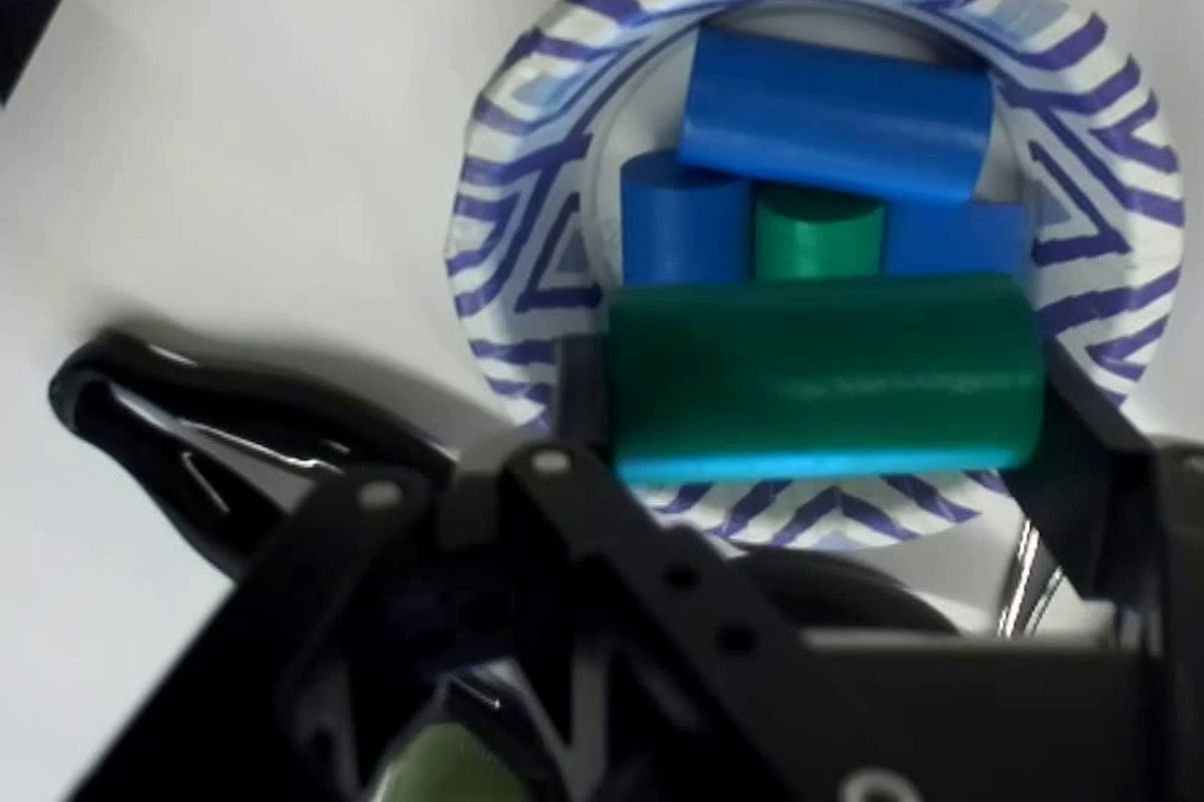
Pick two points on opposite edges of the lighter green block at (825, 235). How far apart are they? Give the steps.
Actual size ≈ 2.7 cm
Edges: (754, 233), (881, 238)
Size in the image = √((881 − 754)² + (238 − 233)²) = 127 px
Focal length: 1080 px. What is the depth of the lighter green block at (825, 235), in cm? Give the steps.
Distance from the camera = focal length × actual size / size in the image = 1080 × 2.7 / 127 = 23.0 cm
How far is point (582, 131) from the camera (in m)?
0.241
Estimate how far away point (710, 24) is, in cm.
23.4
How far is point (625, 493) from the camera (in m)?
0.117
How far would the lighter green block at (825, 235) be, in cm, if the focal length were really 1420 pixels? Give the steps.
Distance from the camera = focal length × actual size / size in the image = 1420 × 2.7 / 127 = 30.2 cm
